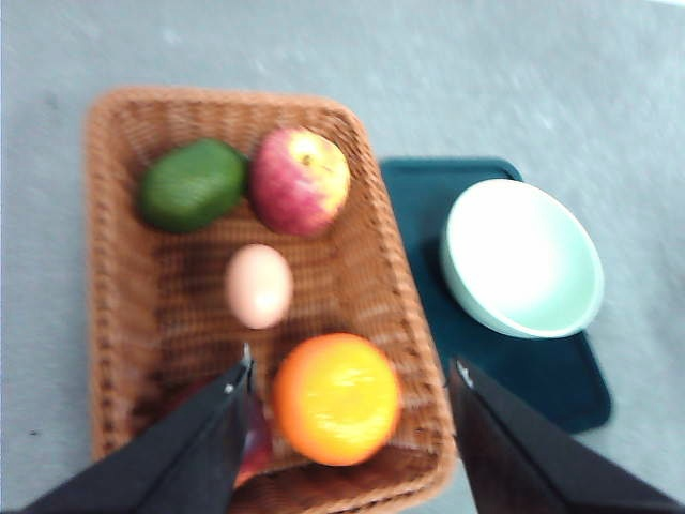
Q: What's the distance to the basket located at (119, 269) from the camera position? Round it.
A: 29 centimeters
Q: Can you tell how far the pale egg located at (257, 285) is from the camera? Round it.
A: 32 centimeters
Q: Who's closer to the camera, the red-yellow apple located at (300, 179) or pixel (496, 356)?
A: the red-yellow apple located at (300, 179)
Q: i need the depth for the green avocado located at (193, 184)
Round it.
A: 32 centimeters
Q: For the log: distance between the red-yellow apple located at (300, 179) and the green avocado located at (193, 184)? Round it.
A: 7 centimeters
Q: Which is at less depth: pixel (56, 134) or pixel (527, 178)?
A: pixel (56, 134)
